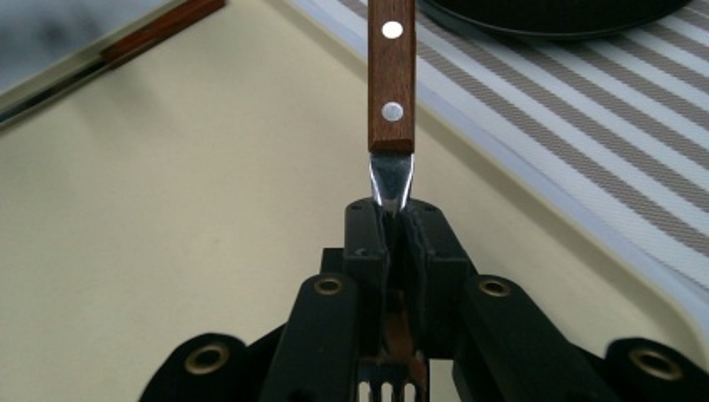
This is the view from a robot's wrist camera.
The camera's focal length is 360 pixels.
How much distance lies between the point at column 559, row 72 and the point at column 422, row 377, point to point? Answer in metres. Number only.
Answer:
0.212
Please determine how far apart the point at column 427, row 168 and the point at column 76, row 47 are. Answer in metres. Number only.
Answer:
0.284
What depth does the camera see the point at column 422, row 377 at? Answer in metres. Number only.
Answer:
0.079
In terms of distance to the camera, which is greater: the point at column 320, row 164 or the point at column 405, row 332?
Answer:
point at column 320, row 164
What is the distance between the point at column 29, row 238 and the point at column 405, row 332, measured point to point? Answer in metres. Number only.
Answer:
0.231
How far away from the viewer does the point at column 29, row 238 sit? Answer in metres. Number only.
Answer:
0.205
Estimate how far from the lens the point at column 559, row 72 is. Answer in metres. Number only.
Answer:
0.219
